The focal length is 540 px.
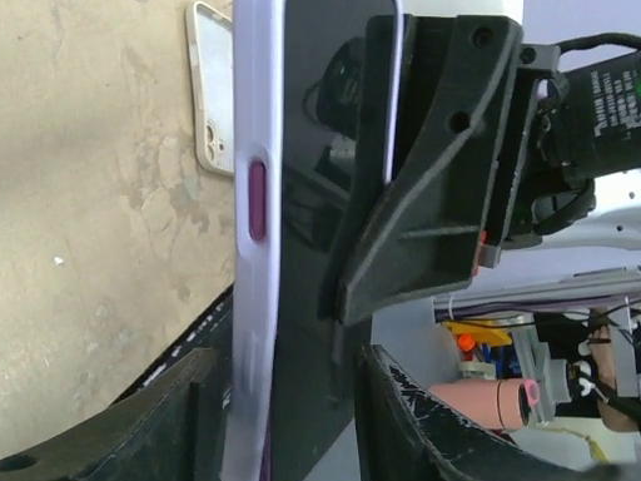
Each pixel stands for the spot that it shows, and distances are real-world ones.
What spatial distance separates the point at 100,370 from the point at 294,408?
23.8 centimetres

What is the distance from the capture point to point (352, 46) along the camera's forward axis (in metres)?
0.148

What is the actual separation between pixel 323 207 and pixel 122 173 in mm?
276

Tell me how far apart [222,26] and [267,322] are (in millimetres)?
448

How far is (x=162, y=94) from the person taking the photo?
0.433 meters

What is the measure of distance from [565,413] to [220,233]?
1.403 metres

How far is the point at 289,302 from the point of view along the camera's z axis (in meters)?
0.141

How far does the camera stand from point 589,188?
0.322 metres

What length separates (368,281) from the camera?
0.165 meters

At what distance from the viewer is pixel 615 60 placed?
0.835 ft

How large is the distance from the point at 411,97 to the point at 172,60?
299 millimetres

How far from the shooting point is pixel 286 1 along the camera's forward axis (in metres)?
0.118

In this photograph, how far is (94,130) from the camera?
14.59 inches

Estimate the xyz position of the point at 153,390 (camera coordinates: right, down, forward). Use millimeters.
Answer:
(-34, 30, 107)

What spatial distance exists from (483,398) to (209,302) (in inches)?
18.78

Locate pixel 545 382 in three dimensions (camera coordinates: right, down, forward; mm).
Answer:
(586, 371, 1385)

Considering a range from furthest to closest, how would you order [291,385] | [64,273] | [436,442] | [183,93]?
[183,93]
[64,273]
[291,385]
[436,442]

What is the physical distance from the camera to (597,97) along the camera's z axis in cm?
25.4

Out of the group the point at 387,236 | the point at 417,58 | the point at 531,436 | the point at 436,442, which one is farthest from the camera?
the point at 531,436

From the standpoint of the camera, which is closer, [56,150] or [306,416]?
[306,416]

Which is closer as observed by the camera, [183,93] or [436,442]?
[436,442]

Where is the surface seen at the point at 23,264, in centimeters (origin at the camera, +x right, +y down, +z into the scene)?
(-17.3, 1.4, 31.0)

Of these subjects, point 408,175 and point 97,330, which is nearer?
point 408,175
